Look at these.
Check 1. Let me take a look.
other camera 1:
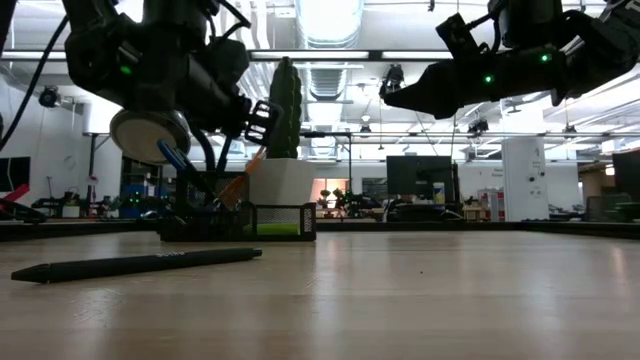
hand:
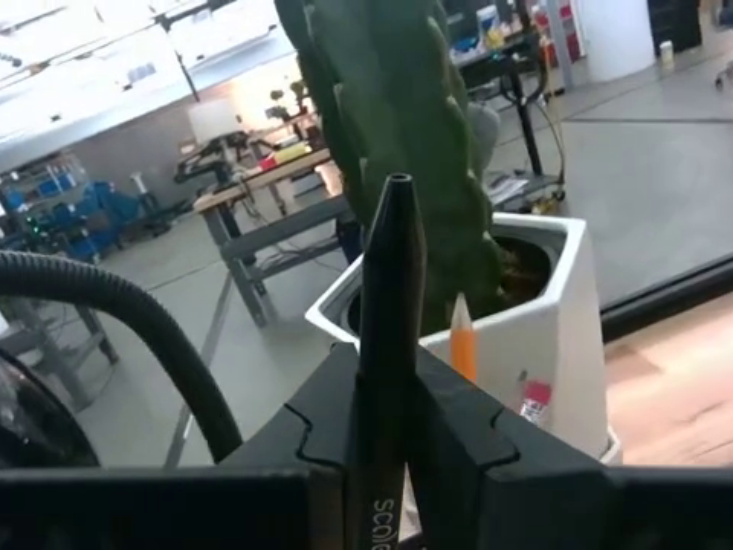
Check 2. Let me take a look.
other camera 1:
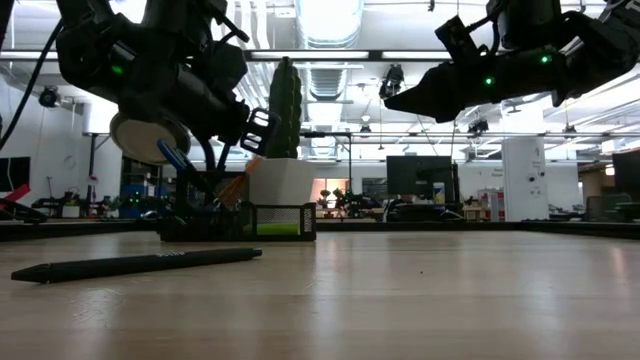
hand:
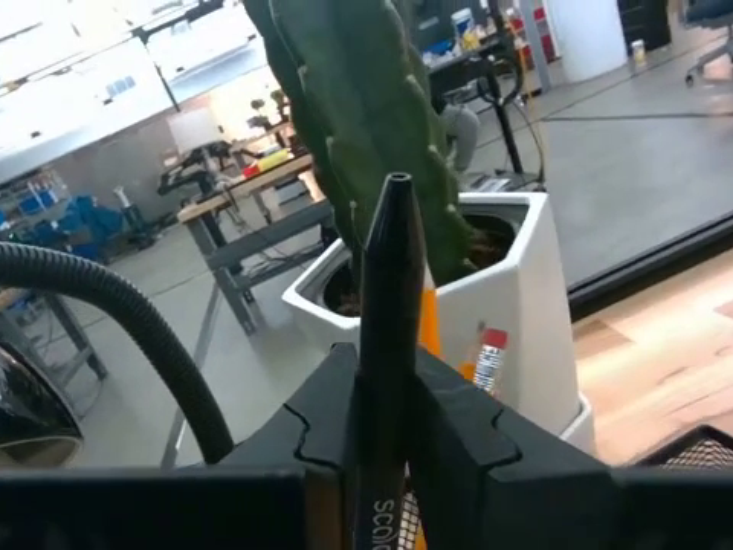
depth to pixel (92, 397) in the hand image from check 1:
2.8 metres.
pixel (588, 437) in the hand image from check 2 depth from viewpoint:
0.3 metres.
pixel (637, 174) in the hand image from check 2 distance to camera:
2.8 metres.
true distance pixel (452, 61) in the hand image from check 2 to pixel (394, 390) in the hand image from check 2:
2.9 metres.
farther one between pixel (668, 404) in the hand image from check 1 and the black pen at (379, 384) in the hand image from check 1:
Pixel (668, 404) in the hand image from check 1.
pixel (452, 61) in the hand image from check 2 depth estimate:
2.7 metres.
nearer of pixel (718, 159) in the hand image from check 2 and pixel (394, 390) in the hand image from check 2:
Pixel (394, 390) in the hand image from check 2.
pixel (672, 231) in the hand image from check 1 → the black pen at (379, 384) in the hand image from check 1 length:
2.6 metres.
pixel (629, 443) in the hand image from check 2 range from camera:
0.3 metres.
